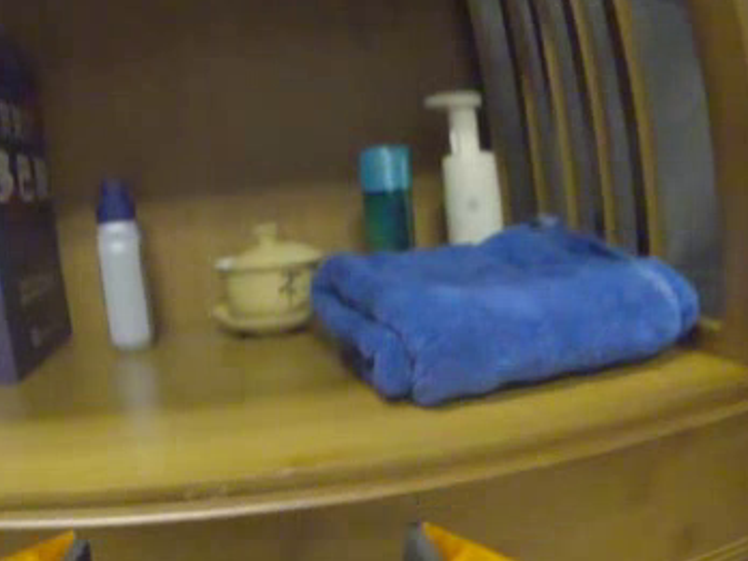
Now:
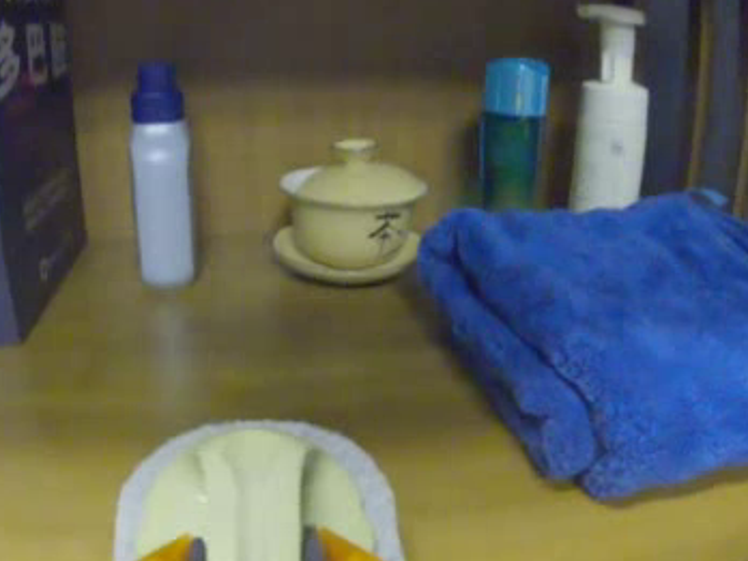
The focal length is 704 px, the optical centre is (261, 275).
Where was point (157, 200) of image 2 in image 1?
[119, 281]
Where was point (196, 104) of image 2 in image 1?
[147, 212]
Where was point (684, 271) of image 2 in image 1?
[506, 265]
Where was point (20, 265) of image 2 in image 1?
[18, 326]
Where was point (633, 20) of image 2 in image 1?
[470, 101]
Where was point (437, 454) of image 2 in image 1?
[310, 401]
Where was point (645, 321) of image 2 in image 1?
[446, 283]
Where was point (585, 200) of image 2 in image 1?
[449, 245]
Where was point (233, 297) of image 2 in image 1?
[186, 361]
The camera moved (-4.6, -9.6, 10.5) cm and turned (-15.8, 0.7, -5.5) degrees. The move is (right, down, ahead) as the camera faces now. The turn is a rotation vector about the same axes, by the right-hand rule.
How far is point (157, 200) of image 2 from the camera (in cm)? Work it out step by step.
Match in image 1: (119, 281)
Lens distortion: too large to triangulate
Depth ≈ 37.1 cm
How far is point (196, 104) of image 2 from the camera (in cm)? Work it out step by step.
Match in image 1: (147, 212)
Lens distortion: too large to triangulate
Depth ≈ 44.5 cm
